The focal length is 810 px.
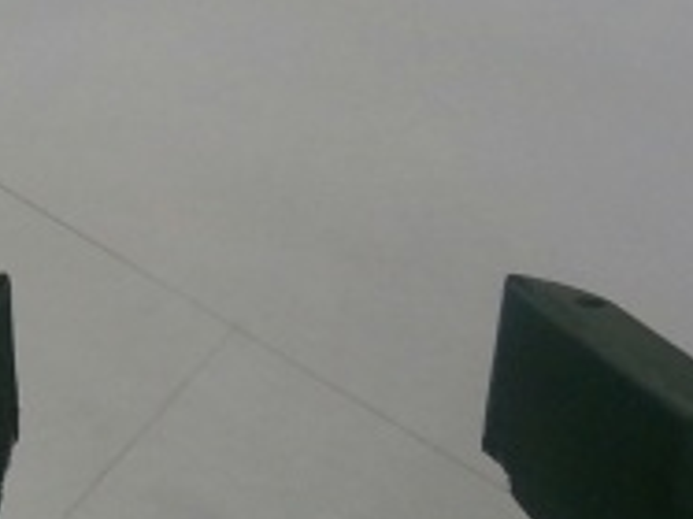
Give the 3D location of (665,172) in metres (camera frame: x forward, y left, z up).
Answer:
(0.232, -0.081, 0.022)

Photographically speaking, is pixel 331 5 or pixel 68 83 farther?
pixel 331 5

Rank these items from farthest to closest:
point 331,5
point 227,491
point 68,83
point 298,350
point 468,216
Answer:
point 331,5 > point 68,83 > point 468,216 > point 298,350 > point 227,491

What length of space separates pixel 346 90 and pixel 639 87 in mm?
82

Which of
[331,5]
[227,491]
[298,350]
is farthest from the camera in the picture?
[331,5]

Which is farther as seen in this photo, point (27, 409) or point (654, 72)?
point (654, 72)

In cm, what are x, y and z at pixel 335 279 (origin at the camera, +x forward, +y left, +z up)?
(20.4, 0.4, -0.5)

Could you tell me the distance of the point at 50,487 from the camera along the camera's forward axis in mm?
164

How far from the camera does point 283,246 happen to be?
0.209 metres

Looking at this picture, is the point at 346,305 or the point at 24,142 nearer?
the point at 346,305

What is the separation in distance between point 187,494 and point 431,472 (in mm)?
52

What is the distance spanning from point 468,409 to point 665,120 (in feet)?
0.361

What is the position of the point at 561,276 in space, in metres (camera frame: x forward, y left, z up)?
(0.208, -0.050, -0.004)

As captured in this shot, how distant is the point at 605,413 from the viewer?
8.4 centimetres

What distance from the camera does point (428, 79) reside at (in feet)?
0.826

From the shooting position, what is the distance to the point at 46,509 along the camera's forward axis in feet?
0.529

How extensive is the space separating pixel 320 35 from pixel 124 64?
6.3 centimetres

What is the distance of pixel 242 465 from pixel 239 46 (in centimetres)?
14.3

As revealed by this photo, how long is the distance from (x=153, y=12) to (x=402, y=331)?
0.481ft

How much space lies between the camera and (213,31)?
264 millimetres

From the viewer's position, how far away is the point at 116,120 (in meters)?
0.236

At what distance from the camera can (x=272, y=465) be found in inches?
6.78

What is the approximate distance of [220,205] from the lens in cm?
21.7
